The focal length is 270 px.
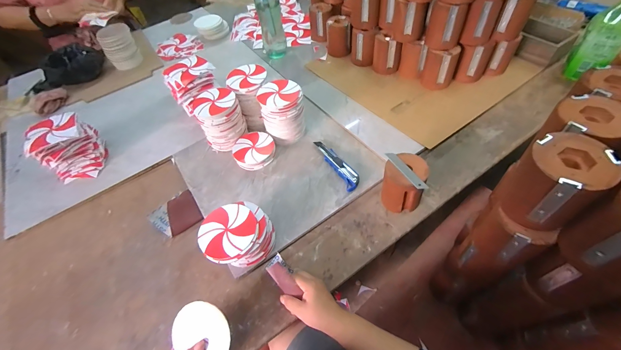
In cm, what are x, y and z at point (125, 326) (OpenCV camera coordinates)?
(-33.5, 27.3, 49.7)

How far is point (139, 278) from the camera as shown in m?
0.546

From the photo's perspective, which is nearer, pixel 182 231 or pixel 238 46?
pixel 182 231

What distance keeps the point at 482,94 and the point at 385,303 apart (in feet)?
1.955

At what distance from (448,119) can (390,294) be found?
1.496 ft

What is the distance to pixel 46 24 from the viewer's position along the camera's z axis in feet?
3.562

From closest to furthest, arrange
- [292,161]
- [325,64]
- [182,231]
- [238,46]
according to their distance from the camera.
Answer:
[182,231], [292,161], [325,64], [238,46]

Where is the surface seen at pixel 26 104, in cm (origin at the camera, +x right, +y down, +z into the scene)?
(-94.2, -23.4, 91.1)

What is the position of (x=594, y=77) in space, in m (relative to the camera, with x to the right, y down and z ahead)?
(0.378, -0.130, 0.367)

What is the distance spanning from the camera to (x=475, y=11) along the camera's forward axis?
2.134ft

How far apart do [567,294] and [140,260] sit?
0.719 metres

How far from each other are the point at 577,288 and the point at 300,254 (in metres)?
0.405

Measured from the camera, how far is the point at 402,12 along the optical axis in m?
0.691

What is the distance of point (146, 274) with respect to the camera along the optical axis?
54.9 centimetres

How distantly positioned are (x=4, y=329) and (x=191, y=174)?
17.30 inches

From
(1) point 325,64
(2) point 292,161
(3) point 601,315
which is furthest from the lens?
(1) point 325,64

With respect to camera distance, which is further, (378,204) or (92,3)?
(92,3)

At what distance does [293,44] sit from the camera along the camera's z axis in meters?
0.988

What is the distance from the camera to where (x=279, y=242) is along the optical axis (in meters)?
0.544

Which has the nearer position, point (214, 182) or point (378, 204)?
point (378, 204)

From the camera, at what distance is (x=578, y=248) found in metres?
0.313

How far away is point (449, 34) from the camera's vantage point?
67.0 cm

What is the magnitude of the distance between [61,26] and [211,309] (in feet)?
4.519
